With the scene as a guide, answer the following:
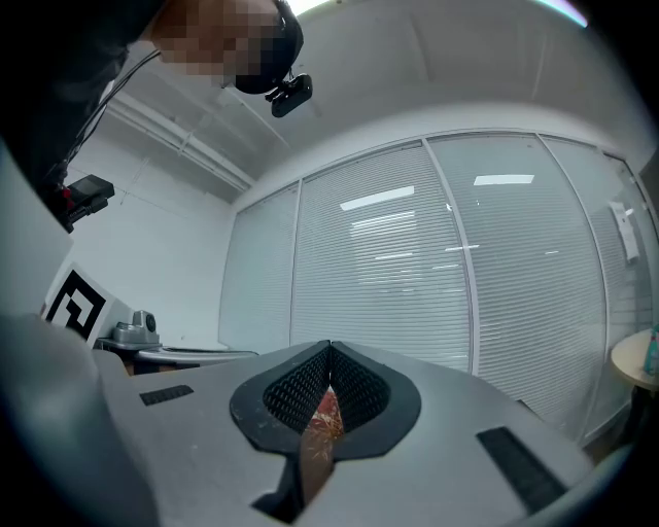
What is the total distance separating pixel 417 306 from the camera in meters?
0.678

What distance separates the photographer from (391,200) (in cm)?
87.1

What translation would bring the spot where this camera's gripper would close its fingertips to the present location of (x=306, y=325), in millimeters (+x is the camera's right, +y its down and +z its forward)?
(-139, 342, 820)

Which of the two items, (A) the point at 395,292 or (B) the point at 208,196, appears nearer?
(A) the point at 395,292

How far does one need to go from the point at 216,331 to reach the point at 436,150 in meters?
2.481

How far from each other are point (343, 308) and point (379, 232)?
48.1 cm

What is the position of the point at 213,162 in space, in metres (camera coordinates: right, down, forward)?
(-1.269, -1.103, 1.285)

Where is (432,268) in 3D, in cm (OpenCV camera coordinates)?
(50.9, 2.6, 68.3)

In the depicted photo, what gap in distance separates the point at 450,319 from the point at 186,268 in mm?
2118

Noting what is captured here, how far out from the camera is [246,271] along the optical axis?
1.328 meters

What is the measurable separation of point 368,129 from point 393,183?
71.6cm

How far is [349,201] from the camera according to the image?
1.012 m

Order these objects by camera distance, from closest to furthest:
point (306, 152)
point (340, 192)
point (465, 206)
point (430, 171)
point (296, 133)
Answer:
1. point (465, 206)
2. point (430, 171)
3. point (340, 192)
4. point (306, 152)
5. point (296, 133)

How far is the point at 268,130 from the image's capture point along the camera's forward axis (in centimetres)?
168.1

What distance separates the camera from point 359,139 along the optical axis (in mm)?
1110

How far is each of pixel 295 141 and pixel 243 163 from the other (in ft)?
2.885

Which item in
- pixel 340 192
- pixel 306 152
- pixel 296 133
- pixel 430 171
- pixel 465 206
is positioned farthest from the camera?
pixel 296 133

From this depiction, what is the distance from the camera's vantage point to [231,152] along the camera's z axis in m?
1.701

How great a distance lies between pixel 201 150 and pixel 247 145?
70.3 centimetres

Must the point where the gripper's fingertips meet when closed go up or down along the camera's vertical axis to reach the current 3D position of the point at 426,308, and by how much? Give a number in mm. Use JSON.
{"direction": "down", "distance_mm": 164}

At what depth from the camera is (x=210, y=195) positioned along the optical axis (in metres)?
1.564

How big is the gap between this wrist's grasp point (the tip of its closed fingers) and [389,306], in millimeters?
724

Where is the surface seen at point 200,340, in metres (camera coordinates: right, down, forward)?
(-1.301, 0.779, 1.196)

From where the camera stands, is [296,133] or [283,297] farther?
[296,133]

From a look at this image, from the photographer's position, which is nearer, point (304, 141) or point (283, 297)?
point (283, 297)

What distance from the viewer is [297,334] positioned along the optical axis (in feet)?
3.080

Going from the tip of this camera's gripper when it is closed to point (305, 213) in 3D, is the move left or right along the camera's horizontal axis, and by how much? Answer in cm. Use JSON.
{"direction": "left", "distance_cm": 18.4}
